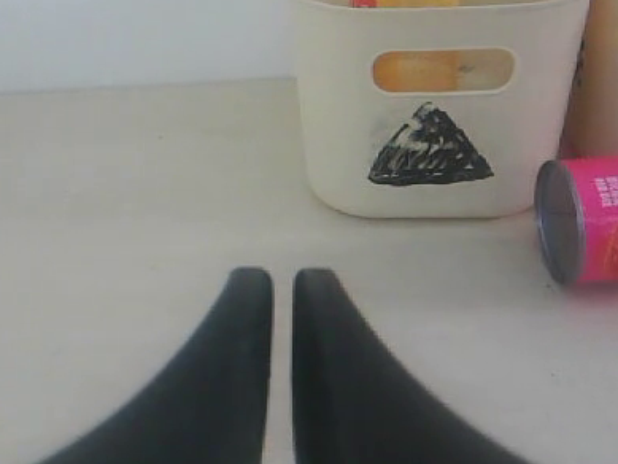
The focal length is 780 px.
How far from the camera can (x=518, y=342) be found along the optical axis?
40.5 cm

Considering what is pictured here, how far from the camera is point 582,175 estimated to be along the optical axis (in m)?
0.396

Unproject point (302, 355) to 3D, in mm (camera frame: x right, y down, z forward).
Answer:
(-1, 14, 94)

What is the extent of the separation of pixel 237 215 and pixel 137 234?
64 millimetres

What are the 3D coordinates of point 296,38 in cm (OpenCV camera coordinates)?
(-0.7, -11.3, 44.8)

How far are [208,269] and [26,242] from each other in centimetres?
12.3

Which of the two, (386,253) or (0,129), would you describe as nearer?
(386,253)

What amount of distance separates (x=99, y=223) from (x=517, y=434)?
0.285 meters

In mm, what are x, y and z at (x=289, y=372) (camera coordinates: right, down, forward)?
(-3, 19, 110)

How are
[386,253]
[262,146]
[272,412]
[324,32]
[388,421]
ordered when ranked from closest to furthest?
[388,421] → [272,412] → [324,32] → [386,253] → [262,146]

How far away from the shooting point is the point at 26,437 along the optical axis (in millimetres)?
365

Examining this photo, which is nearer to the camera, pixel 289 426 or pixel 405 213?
pixel 289 426

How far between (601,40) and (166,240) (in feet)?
0.960

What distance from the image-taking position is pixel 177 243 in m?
0.483

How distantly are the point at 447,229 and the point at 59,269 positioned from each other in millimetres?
235

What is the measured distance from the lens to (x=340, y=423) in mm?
74

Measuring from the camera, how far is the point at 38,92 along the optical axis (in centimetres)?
67.7

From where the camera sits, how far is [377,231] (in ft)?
1.598

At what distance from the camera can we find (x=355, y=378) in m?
0.083

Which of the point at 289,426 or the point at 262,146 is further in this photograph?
the point at 262,146

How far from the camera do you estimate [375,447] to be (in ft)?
0.226

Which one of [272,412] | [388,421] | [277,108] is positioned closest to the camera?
[388,421]

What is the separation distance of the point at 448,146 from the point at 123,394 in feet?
0.733
